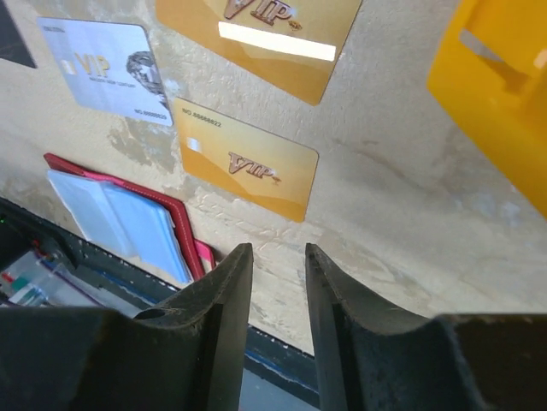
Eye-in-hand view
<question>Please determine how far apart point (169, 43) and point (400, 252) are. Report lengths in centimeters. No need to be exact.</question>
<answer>15 cm</answer>
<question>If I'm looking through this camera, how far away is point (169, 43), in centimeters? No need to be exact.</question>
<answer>16 cm</answer>
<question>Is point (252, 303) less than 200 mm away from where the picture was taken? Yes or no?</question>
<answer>no</answer>
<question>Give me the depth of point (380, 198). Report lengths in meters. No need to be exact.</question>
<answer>0.16 m</answer>
